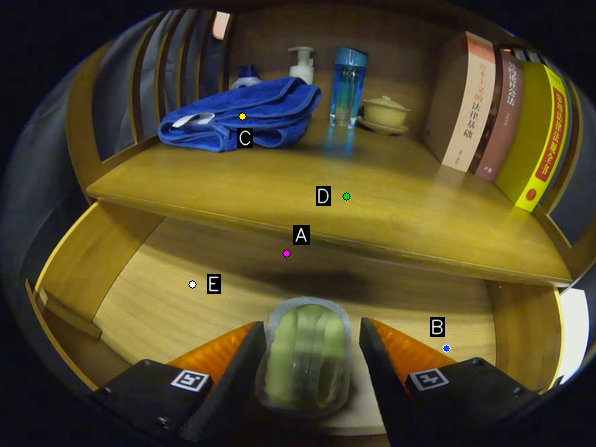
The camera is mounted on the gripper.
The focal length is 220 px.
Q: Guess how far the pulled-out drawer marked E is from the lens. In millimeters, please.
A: 214 millimetres
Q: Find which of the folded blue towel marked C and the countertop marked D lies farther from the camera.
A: the folded blue towel
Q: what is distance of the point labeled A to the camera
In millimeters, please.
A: 247 millimetres
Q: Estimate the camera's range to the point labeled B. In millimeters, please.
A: 151 millimetres
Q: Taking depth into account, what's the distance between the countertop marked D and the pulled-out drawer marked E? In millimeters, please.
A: 190 millimetres
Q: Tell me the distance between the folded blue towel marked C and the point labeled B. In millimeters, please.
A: 346 millimetres
